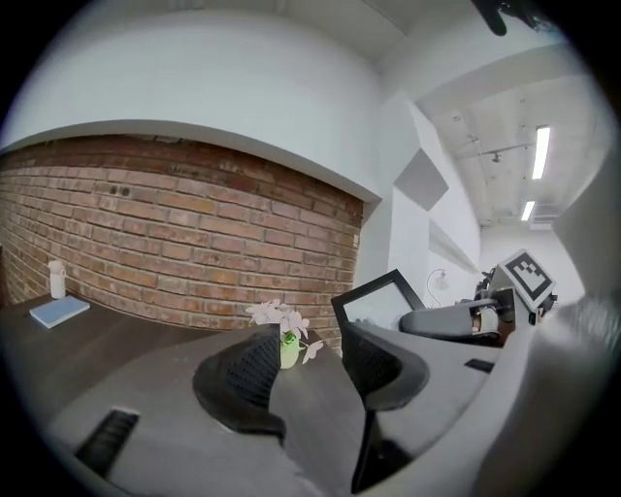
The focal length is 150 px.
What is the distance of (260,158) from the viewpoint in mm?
531

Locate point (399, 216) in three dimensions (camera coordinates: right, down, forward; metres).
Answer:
(0.417, -0.152, 0.623)

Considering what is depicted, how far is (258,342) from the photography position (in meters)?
0.071

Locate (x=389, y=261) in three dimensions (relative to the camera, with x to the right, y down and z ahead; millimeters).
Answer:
(337, 54, 583)

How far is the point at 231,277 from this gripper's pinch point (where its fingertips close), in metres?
0.487

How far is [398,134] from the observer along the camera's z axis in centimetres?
57.1

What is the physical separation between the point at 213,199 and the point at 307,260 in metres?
0.441

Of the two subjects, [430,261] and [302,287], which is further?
[430,261]

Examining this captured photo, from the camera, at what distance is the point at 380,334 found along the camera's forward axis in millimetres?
66

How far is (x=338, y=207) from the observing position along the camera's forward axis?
70.2cm

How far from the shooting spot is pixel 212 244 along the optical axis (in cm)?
46.3

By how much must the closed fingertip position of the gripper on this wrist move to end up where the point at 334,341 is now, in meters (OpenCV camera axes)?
(0.114, 0.432, 0.580)

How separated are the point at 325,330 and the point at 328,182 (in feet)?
2.297

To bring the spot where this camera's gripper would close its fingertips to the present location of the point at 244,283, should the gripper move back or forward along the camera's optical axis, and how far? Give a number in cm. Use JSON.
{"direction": "forward", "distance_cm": 40.1}

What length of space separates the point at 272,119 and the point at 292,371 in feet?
2.669

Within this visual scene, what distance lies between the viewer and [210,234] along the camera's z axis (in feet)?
1.509

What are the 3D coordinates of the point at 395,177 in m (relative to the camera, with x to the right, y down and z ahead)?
(0.396, -0.339, 0.592)

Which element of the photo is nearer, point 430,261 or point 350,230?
point 350,230

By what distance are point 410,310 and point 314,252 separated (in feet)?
1.664

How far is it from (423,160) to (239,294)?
0.981 meters

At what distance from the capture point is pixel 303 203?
0.620m

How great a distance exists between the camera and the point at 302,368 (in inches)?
14.12

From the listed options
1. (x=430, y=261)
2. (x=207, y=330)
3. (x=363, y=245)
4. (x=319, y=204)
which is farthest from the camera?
(x=430, y=261)

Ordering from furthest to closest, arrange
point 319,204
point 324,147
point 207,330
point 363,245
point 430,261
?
point 430,261 → point 363,245 → point 319,204 → point 324,147 → point 207,330

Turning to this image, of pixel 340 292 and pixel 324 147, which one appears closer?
pixel 324 147

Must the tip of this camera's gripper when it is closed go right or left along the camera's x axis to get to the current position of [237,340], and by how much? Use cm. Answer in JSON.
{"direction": "left", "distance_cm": 4.7}

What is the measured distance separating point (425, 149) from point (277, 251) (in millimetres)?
808
